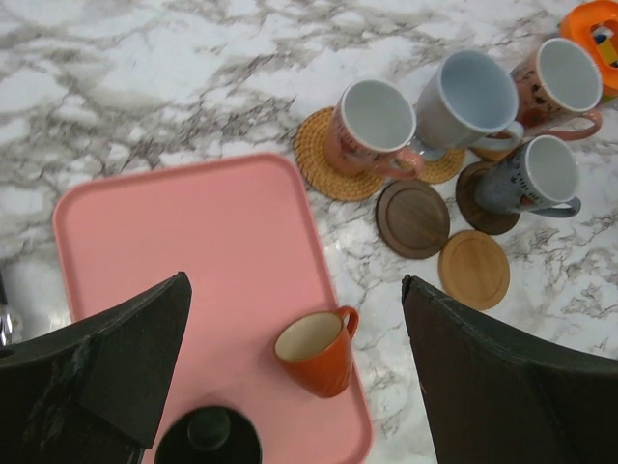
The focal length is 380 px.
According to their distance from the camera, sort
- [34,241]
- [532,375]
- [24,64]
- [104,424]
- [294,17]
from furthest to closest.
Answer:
[294,17] > [24,64] > [34,241] > [104,424] > [532,375]

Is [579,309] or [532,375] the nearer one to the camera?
[532,375]

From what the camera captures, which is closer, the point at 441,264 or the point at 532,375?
the point at 532,375

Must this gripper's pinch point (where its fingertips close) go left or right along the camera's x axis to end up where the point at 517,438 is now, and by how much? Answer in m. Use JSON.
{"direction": "right", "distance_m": 0.044}

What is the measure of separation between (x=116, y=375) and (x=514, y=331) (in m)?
0.098

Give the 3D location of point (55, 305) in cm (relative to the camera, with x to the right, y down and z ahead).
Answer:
(-21.2, 5.7, 30.9)

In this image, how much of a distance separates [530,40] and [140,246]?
0.576m

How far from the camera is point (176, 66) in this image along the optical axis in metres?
0.379

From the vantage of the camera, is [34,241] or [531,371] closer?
[531,371]

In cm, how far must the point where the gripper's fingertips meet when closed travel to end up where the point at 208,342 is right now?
21.5

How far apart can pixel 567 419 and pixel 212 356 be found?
0.313 metres

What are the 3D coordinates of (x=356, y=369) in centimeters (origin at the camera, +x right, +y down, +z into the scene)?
(4.2, 12.5, 35.5)

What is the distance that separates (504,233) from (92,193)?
0.439 metres

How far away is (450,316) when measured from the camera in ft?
0.330

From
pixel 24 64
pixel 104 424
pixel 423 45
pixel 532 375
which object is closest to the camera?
pixel 532 375

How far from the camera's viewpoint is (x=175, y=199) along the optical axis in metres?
0.349

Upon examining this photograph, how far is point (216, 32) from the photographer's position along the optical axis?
1.308 ft

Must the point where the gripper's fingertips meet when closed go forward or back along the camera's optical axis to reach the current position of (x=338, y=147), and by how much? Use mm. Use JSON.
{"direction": "forward", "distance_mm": 191}

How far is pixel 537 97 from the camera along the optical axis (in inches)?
14.53

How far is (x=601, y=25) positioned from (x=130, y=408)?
0.681 metres

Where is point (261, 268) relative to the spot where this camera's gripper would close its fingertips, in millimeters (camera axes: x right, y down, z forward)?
(-41, 11, 209)

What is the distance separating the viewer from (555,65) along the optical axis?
15.87 inches

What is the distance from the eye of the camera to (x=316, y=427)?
0.342 m

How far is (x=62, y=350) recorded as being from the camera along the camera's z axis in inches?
3.02

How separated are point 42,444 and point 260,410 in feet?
0.941

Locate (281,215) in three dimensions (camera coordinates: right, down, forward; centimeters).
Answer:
(-3.0, -2.1, 37.4)

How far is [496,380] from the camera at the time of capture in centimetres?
7.5
